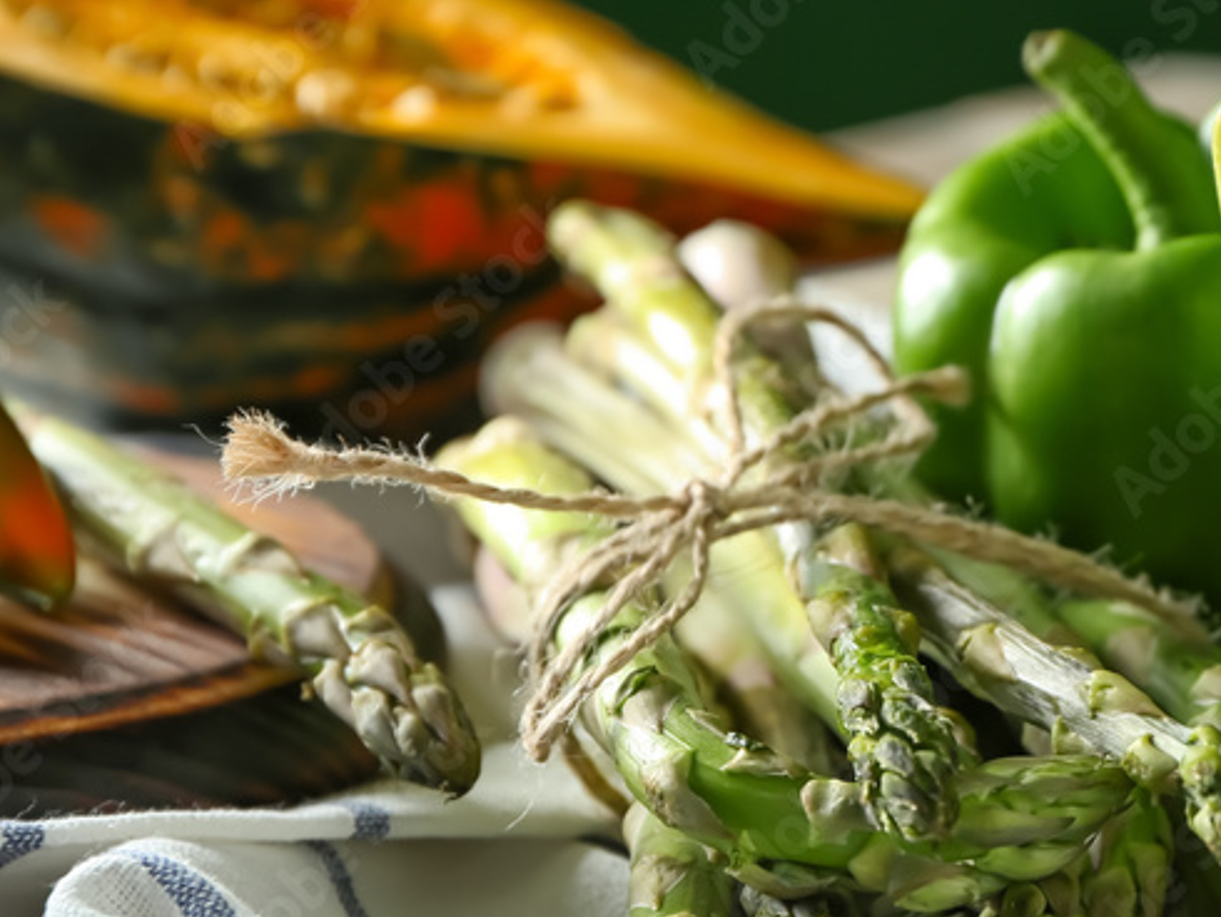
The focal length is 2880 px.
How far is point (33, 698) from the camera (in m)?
0.402
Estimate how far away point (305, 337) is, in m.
0.536
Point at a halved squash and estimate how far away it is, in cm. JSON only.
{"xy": [257, 148], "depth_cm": 51.9}
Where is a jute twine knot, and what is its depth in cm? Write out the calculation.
Position in the image: (703, 507)
Opposite edges: (225, 477), (1182, 604)
Apparent size = √((1182 - 225)² + (604 - 477)²) = 965 px
True size ≈ 13.5 cm
Distance = focal length · true size / apparent size = 2880 · 13.5 / 965 = 40.3 cm
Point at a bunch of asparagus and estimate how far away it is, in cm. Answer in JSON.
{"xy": [883, 698], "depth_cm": 35.5}
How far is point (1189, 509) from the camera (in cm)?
44.2
